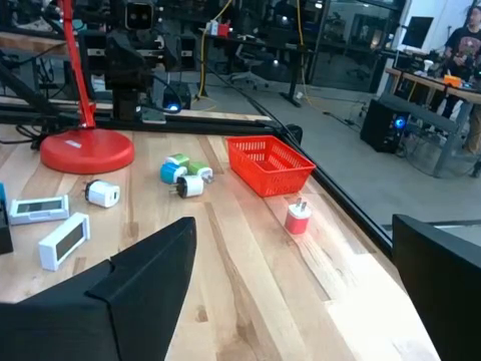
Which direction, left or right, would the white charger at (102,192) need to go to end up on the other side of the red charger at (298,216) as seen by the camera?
right
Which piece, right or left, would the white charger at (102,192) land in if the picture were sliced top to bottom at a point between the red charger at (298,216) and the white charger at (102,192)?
left
